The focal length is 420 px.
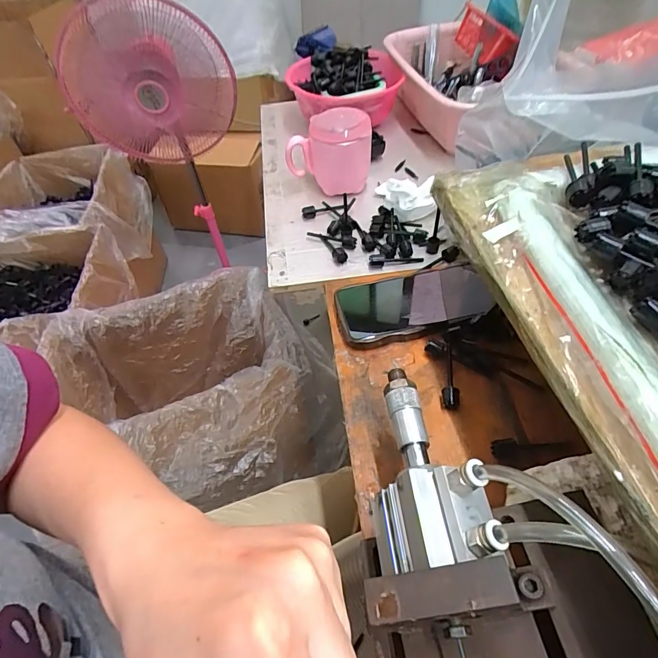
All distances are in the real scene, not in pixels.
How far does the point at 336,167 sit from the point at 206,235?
1.203m

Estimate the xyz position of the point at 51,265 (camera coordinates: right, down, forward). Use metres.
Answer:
(-0.698, -0.161, 1.061)

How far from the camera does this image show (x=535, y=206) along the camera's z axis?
0.989 ft

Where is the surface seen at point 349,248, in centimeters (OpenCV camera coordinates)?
(2.5, -9.8, 51.3)

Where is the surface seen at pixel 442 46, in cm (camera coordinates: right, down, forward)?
(19.7, -48.7, 72.7)

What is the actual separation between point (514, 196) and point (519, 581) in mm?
249

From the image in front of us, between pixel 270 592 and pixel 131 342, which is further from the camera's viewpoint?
pixel 131 342

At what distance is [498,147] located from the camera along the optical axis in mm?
429

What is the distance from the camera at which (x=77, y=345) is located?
2.716 feet

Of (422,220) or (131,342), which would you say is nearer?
(422,220)

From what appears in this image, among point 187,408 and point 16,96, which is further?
point 16,96

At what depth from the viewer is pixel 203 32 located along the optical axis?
2.687ft

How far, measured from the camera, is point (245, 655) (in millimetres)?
120

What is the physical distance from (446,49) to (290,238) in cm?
49.5

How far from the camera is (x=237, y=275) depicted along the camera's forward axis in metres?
0.864

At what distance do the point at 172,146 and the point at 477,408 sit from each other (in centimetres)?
90.2

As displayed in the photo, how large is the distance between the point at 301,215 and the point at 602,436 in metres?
0.441

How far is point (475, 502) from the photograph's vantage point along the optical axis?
23.6cm

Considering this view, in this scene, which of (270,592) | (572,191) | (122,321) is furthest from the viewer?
(122,321)

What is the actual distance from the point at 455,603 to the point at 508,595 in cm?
2.4

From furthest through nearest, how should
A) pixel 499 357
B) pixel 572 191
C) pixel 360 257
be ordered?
pixel 360 257 > pixel 499 357 > pixel 572 191

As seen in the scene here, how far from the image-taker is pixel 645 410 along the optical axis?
0.638ft

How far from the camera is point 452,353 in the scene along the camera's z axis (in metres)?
0.398
